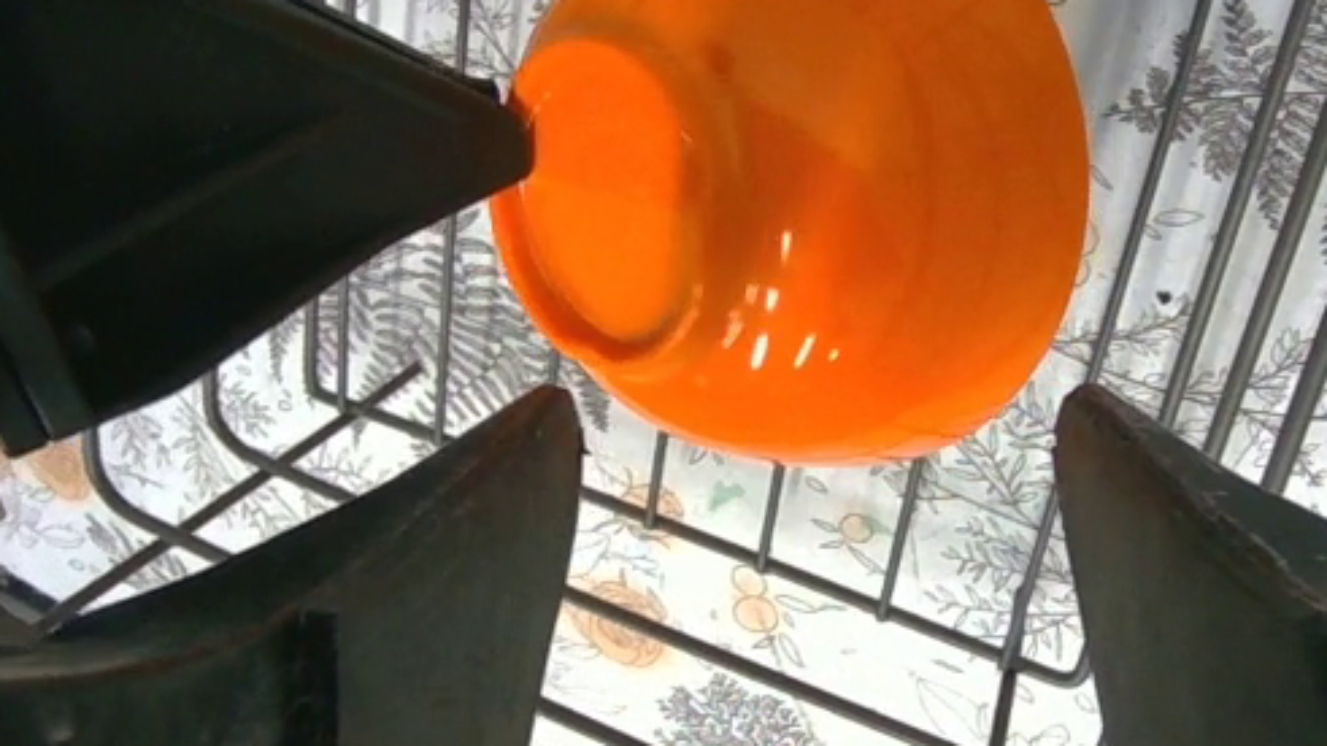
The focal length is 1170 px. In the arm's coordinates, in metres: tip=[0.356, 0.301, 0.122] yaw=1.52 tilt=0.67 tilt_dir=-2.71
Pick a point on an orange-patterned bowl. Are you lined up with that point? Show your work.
Orange-patterned bowl: pixel (790, 222)
Going straight down, the gripper lands at: (894, 323)
Offset right in the picture ≈ -0.014 m
Offset up in the picture ≈ 0.016 m
Picture right, in the arm's axes = (cos(yaw), sin(yaw)) = (cos(1.52), sin(1.52)) = (0.051, 0.999)
Picture up, in the arm's axes = (-sin(yaw), cos(yaw)) = (-0.999, 0.051)
Move = offset right · picture right + offset up · picture up = -0.014 · (0.051, 0.999) + 0.016 · (-0.999, 0.051) = (-0.017, -0.013) m
Target = tip + move = (0.356, 0.301) + (-0.017, -0.013) = (0.339, 0.288) m
Distance to move = √((-0.017)² + (-0.013)²) = 0.021 m
Lined up (within 0.02 m)? 0.021 ≥ 0.02, so no
